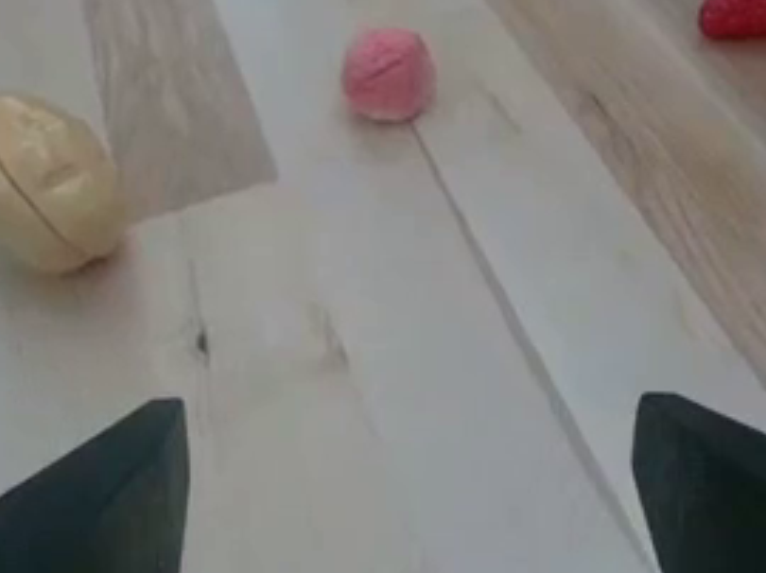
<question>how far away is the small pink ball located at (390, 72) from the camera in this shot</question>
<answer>About 271 mm from the camera.</answer>
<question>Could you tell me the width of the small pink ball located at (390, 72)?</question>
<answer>Around 27 mm across.</answer>
